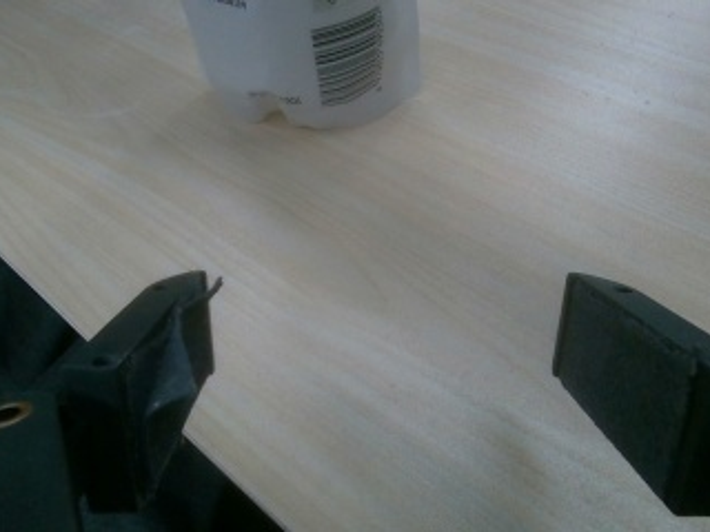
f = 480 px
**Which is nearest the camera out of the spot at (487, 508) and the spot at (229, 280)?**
The spot at (487, 508), by the look of it.

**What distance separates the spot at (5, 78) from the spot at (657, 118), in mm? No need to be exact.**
Estimated: 296 millimetres.

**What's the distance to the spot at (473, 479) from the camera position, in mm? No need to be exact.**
The depth is 119 millimetres.

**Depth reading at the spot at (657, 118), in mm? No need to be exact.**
Approximately 188 millimetres.

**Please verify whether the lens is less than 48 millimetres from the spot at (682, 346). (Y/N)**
N

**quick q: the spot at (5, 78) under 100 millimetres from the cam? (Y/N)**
N

